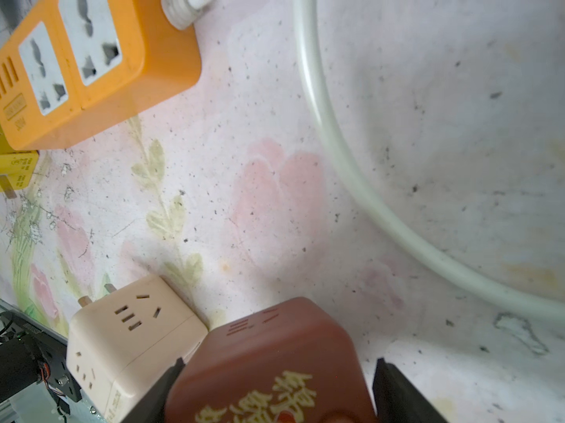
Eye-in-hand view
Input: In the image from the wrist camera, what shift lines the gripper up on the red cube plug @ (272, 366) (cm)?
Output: 0.2 cm to the left and 2.9 cm up
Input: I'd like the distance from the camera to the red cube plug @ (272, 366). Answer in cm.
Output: 6.7 cm
